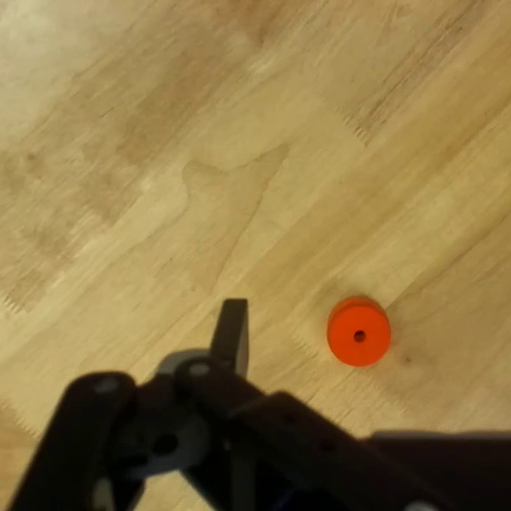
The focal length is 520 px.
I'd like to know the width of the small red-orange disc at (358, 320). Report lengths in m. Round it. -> Maybe 0.04 meters.
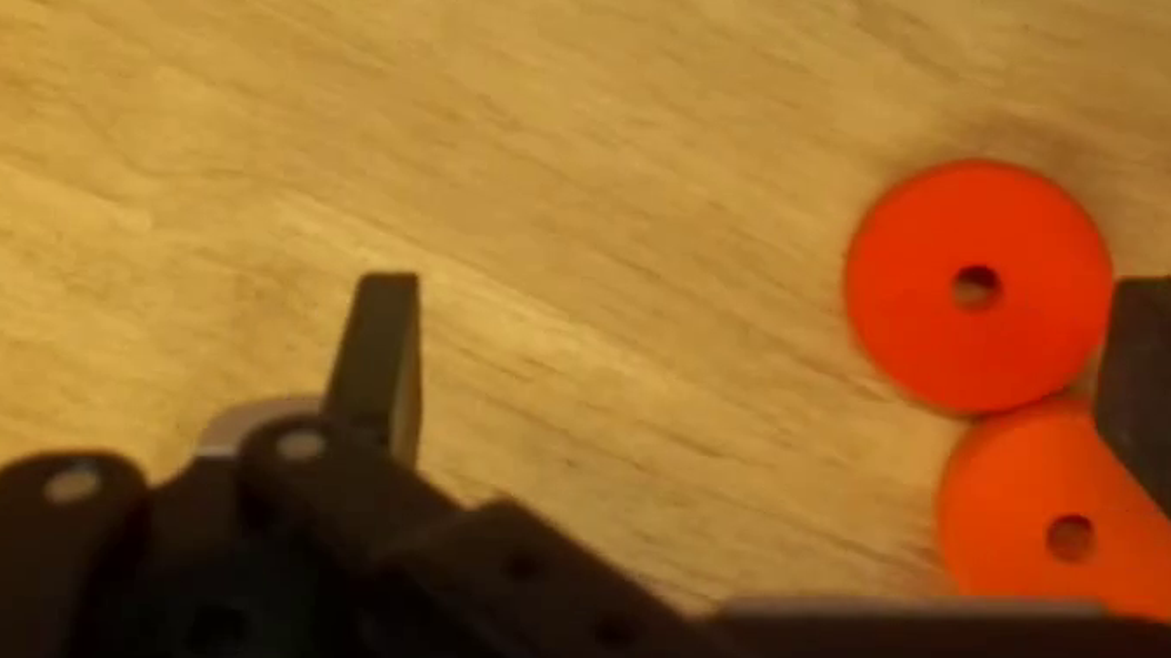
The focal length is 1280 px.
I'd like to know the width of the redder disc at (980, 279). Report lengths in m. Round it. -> Maybe 0.04 meters.
